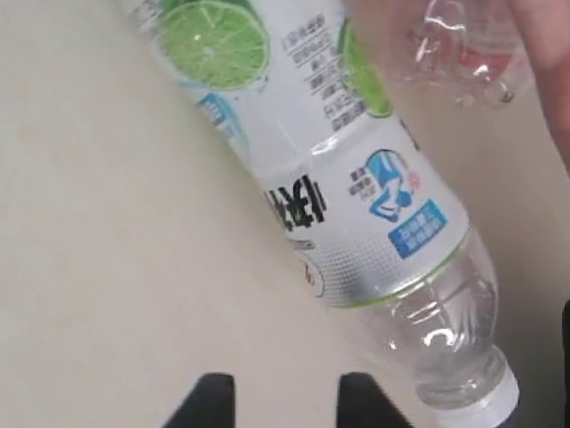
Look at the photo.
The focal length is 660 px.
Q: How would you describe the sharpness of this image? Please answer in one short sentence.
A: The image is somewhat soft and grainy, with the gripper tips at the bottom edge noticeably blurred.
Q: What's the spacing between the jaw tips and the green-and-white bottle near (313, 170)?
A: 11.9 cm.
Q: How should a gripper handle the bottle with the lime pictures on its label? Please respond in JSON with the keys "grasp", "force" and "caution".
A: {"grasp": "Close the jaws across the narrow width of the bottle, around the labelled body", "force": "gentle to moderate", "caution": "The thin wall may dent or the bottle may roll if it is squeezed or pushed too hard"}
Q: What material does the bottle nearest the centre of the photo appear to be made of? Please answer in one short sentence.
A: It appears to be made of clear plastic.
